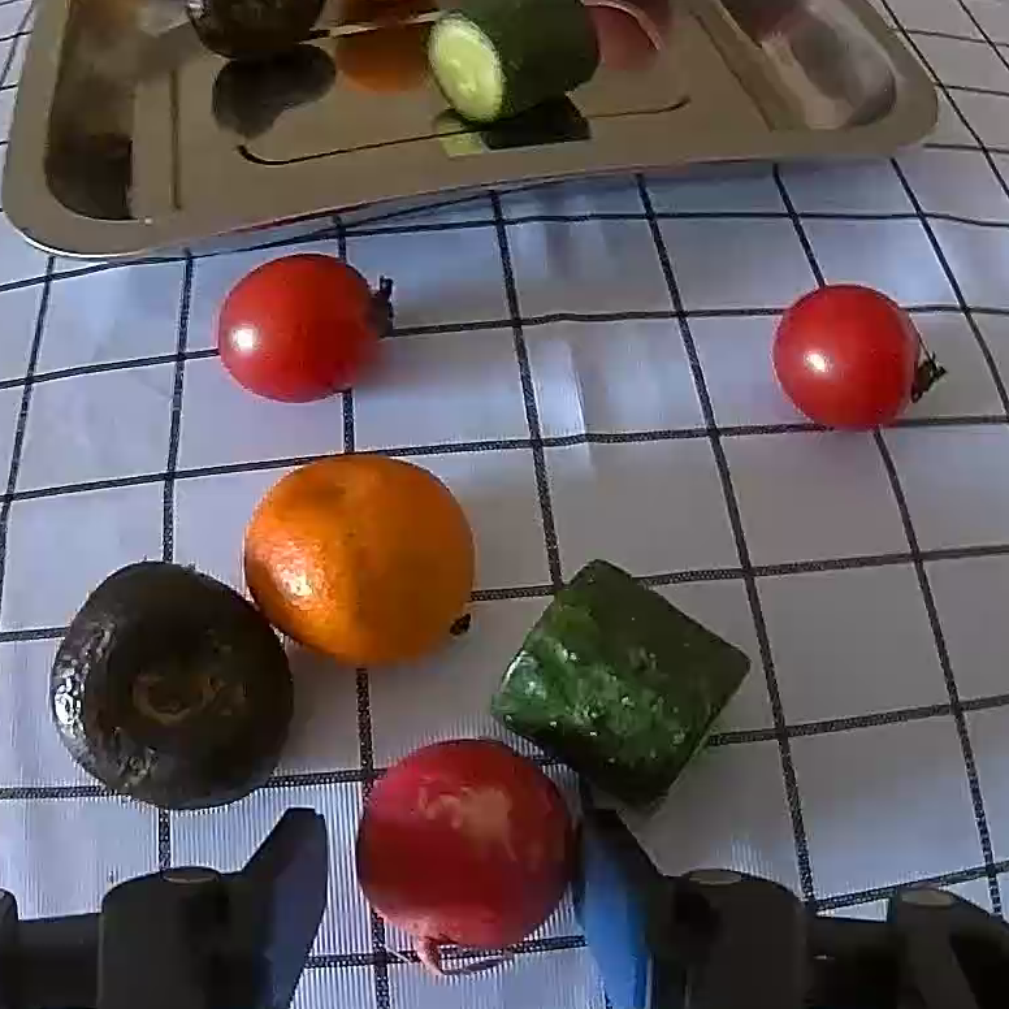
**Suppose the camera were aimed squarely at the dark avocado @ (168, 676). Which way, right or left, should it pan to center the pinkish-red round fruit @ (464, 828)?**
Right

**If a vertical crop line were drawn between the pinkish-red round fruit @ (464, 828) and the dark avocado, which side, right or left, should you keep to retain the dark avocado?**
Left

